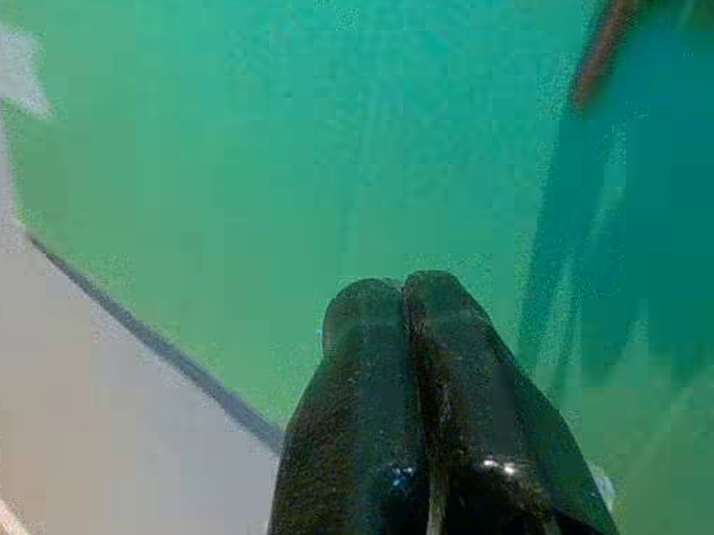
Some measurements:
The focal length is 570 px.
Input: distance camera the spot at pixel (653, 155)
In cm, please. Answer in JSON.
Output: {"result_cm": 13.4}
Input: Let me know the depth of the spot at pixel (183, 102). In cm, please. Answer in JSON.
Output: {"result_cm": 23.9}
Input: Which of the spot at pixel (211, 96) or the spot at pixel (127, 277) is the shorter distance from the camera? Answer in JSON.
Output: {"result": "spot at pixel (211, 96)"}
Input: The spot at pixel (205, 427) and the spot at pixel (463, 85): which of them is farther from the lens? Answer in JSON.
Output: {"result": "spot at pixel (205, 427)"}
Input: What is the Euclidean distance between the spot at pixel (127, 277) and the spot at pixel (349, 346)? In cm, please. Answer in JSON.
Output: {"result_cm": 28.3}
